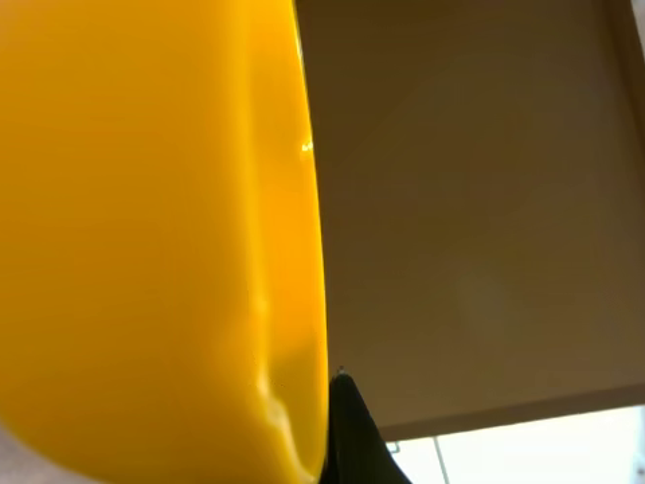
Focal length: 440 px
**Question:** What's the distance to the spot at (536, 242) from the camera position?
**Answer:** 68.4cm

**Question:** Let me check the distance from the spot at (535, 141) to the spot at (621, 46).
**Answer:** 18.2cm

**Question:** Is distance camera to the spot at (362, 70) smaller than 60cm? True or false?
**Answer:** false

